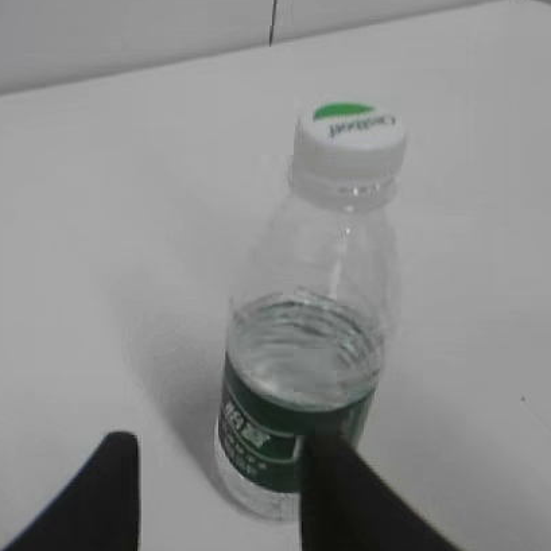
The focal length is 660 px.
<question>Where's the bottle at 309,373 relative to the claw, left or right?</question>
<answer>Right.</answer>
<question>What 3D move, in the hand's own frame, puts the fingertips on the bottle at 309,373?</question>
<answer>Right by 32 millimetres, down by 36 millimetres, forward by 105 millimetres.</answer>
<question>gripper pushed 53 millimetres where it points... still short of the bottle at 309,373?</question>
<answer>Yes.</answer>
